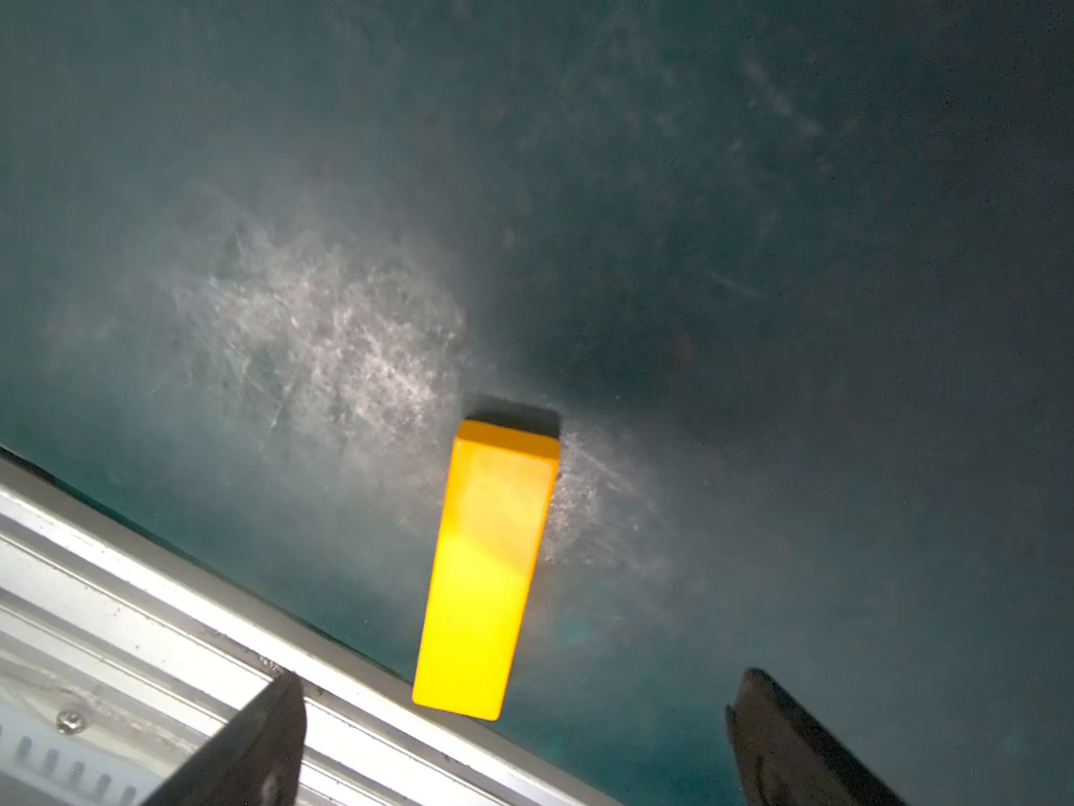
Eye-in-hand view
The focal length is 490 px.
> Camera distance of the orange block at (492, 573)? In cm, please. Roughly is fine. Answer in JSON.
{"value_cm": 15}
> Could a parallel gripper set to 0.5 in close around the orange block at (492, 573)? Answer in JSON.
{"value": false}
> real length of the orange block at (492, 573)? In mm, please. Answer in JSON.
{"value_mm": 98}
